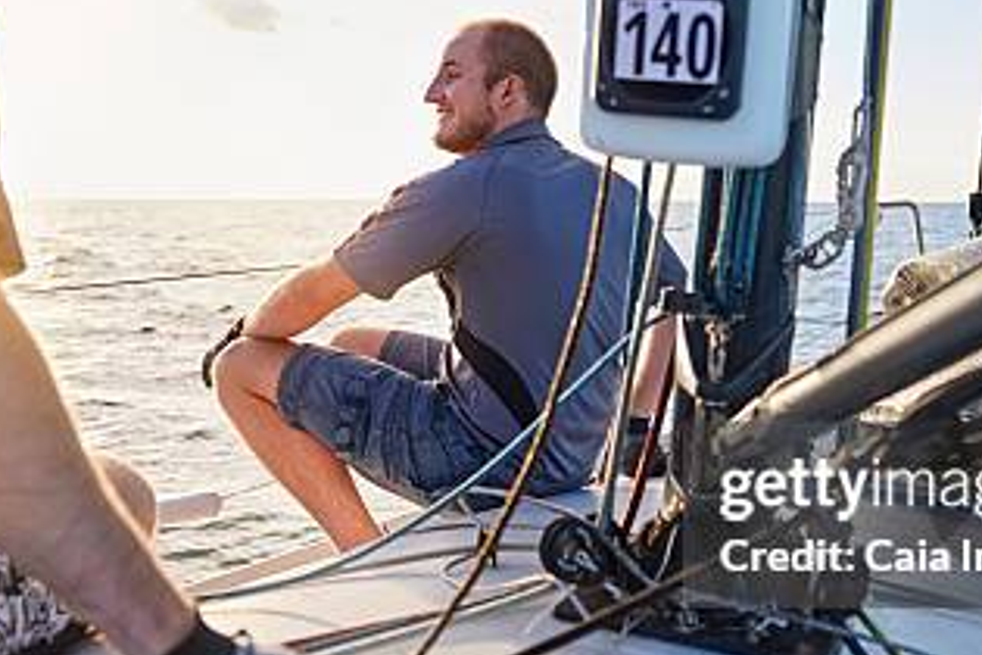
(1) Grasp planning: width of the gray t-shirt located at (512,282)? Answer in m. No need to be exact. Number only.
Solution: 0.49
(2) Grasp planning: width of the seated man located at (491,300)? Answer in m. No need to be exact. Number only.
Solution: 0.54
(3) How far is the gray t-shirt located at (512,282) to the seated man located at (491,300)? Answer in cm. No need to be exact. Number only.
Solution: 5
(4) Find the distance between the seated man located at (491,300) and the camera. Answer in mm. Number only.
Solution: 2607
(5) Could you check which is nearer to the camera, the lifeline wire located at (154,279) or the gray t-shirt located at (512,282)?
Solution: gray t-shirt
